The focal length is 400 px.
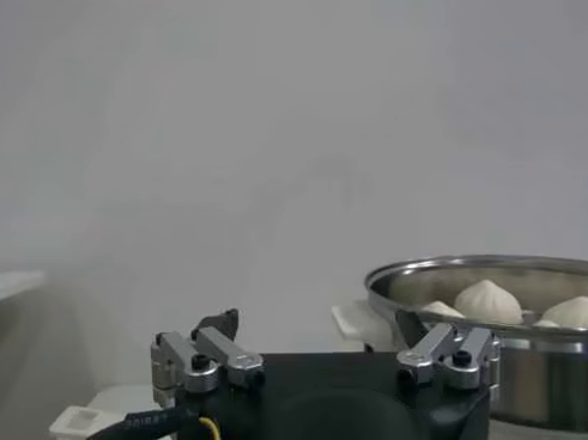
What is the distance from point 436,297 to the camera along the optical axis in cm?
52.4

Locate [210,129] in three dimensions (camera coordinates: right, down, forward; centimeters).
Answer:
(-14.1, -15.1, 66.7)

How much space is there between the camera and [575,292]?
0.470m

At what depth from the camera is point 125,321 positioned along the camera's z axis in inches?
27.21

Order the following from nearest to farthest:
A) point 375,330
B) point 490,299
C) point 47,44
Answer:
1. point 375,330
2. point 490,299
3. point 47,44

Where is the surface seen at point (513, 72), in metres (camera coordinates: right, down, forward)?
(0.374, -0.251, 0.671)

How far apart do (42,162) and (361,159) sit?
0.540 meters

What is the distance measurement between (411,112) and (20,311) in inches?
29.91

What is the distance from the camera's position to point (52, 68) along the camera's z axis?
25.72 inches

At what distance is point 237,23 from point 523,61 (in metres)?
0.487

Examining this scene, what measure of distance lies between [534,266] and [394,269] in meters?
0.187

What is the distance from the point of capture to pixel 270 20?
0.654 metres

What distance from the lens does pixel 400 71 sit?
66.6 centimetres

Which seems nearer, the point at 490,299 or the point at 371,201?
the point at 490,299

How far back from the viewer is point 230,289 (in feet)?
2.264

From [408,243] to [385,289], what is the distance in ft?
0.855

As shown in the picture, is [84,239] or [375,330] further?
[84,239]

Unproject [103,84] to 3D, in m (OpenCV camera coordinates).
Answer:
(-0.316, -0.225, 0.657)

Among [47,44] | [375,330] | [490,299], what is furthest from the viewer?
[47,44]

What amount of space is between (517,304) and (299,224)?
1.151 ft

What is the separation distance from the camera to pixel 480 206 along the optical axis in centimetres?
68.9

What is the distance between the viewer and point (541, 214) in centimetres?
69.2

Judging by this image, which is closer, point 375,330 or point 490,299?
point 375,330
